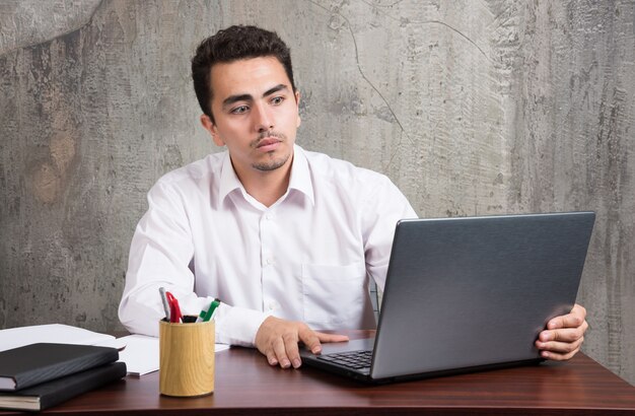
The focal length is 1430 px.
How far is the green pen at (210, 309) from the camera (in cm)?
212.0
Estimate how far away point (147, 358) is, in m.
2.359
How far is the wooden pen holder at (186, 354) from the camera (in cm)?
208.5
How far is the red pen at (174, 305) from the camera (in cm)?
210.4
